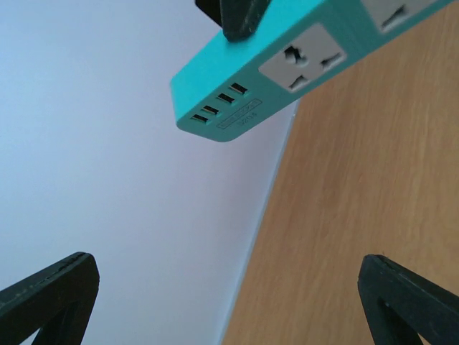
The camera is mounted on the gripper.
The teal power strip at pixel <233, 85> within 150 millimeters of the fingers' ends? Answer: Yes.
